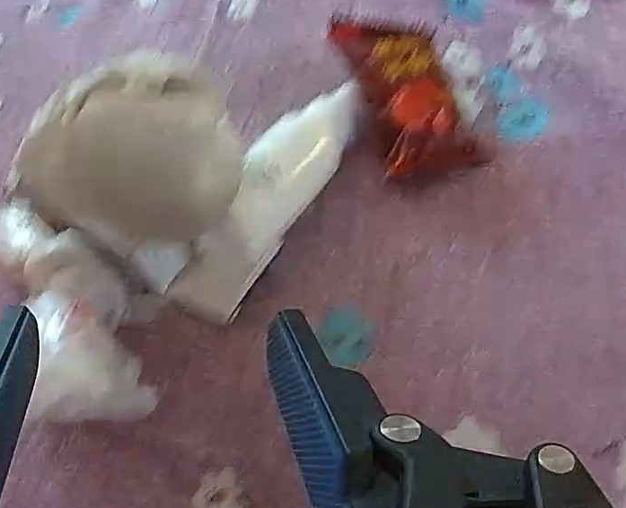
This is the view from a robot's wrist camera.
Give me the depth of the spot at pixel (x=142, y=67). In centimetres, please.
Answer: 14.2 centimetres or so.
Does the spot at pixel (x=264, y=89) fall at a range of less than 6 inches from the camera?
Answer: no
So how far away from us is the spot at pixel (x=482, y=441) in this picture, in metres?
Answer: 0.163 metres.
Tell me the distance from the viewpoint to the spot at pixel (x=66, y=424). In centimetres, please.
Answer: It's 17.8 centimetres away.
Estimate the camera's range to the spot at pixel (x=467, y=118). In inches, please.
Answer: Roughly 9.0 inches from the viewpoint.
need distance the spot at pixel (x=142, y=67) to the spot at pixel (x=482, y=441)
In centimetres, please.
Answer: About 15.3 centimetres, straight-line.
